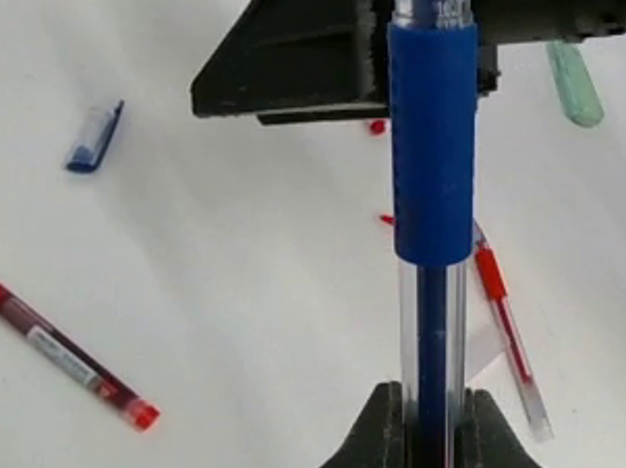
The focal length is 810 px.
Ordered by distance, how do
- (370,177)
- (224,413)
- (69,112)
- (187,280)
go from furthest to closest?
(370,177) → (69,112) → (187,280) → (224,413)

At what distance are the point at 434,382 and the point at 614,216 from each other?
1.469 feet

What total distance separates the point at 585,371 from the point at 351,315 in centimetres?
14.1

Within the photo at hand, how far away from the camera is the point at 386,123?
47.9 centimetres

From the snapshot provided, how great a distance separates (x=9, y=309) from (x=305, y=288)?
0.128 meters

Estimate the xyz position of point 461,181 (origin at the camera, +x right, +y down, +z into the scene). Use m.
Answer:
(0.018, -0.006, 0.097)

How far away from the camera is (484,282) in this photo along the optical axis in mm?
437

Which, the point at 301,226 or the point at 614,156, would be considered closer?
the point at 301,226

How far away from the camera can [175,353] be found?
35.3cm

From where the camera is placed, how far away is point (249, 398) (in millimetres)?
352

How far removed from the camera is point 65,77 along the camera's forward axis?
416 millimetres

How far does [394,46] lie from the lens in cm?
9.2

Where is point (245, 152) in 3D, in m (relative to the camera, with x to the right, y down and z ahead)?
(-0.032, -0.041, 0.430)

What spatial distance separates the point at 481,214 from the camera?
0.468 metres

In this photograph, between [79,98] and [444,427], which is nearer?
[444,427]

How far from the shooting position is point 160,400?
338mm

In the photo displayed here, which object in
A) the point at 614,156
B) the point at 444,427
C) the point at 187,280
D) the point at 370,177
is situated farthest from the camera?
the point at 614,156

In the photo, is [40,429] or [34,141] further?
[34,141]

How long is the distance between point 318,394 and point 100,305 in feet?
0.325

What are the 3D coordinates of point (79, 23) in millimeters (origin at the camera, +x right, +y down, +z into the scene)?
(-114, -104, 439)

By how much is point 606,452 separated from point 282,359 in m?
0.180

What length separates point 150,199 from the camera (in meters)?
0.393

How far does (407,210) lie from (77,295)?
277mm
